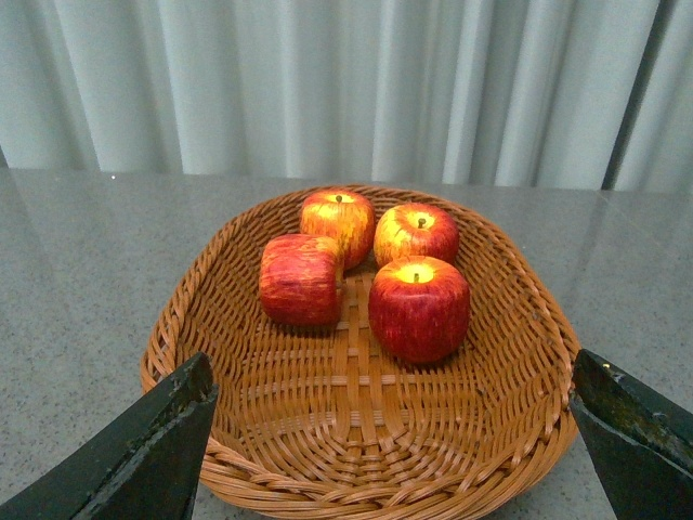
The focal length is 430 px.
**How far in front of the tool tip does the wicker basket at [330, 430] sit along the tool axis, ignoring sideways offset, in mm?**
92 mm.

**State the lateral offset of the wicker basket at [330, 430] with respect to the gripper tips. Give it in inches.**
Left: 0.7 in.

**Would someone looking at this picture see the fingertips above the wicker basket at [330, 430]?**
Yes.

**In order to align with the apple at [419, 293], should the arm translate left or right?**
Right.

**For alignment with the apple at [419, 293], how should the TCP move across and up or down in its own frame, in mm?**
Right: 36 mm and down: 77 mm.

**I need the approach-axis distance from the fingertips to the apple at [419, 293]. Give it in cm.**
14.3 cm.

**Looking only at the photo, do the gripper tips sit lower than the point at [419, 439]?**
No.

